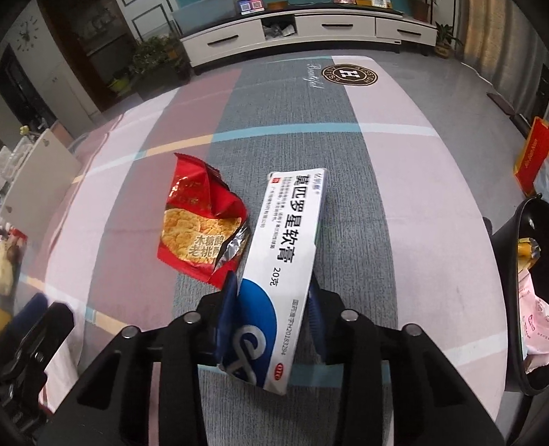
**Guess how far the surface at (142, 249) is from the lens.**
I'd estimate 17.0 cm.

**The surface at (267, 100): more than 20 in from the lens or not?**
No

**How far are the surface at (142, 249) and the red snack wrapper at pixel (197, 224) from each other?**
Somewhere around 7.3 cm.

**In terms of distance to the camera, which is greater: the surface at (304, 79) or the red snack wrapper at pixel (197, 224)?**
The farther one is the surface at (304, 79).

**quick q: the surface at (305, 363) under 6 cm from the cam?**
No

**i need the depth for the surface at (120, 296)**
Around 15.3 cm.

